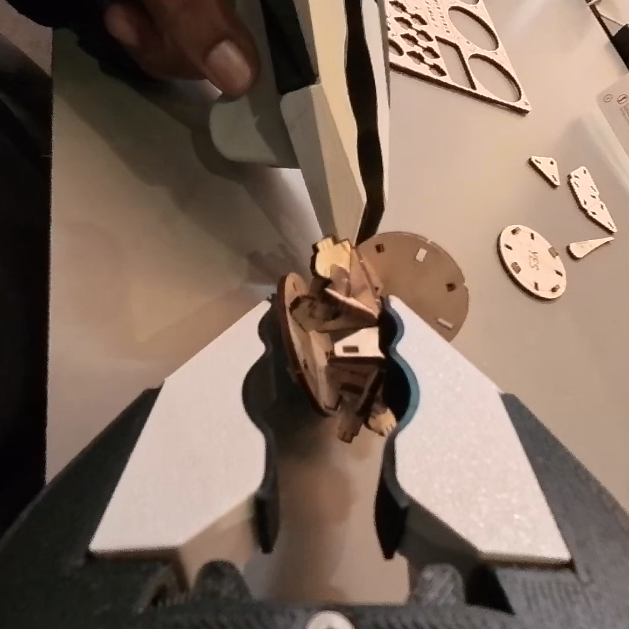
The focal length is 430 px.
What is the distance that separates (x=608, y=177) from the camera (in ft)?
1.209

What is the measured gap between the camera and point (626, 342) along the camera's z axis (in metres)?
0.271

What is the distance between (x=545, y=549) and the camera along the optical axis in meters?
0.060

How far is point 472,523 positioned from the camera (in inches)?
2.51

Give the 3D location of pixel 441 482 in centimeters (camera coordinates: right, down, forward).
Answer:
(2.2, 2.9, 7.0)

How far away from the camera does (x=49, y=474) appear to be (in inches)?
4.98

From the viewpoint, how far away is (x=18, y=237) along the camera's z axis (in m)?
0.158

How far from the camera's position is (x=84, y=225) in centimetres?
16.8

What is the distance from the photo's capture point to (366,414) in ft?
0.443

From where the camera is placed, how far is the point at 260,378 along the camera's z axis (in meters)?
0.101

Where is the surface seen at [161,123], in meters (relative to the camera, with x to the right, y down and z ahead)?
(-0.069, -0.085, 0.206)
